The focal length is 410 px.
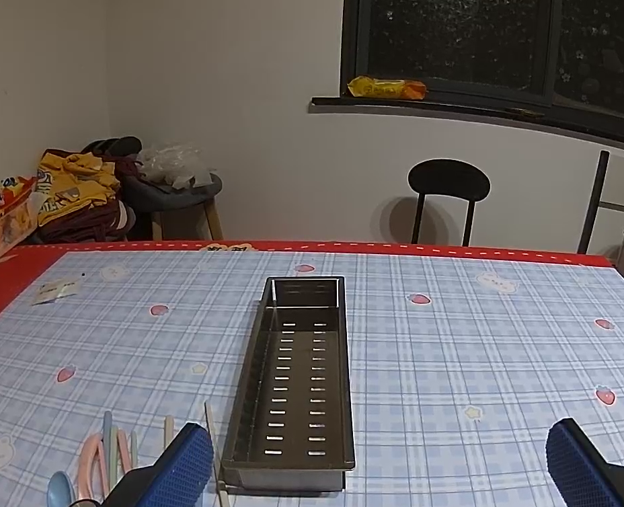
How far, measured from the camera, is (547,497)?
0.25m

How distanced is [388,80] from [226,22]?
59.1cm

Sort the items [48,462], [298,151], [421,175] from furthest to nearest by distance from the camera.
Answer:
1. [298,151]
2. [421,175]
3. [48,462]

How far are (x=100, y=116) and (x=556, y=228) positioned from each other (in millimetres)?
1748

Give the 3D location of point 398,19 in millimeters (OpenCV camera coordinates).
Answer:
(265, -826, 1263)

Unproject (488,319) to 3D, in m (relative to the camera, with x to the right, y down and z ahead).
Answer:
(0.225, 0.082, 0.491)

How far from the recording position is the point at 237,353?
17.81 inches

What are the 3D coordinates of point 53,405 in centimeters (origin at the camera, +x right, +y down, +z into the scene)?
(-29.4, 15.2, 37.2)

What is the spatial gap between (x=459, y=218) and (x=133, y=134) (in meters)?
1.22

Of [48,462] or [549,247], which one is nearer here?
[48,462]

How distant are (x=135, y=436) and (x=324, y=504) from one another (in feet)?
0.63

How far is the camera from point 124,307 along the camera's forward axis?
0.55 m

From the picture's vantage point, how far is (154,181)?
1182mm

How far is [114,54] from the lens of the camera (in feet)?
4.22

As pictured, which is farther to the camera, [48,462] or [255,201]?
[255,201]

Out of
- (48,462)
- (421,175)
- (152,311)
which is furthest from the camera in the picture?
(421,175)

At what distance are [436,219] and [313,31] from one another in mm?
772

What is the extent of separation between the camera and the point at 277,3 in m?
1.19

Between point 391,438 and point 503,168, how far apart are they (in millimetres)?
1243

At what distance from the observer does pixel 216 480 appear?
29.8cm

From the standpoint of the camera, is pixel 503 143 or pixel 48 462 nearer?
pixel 48 462

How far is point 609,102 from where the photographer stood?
1266 millimetres

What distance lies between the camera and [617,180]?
1.25m
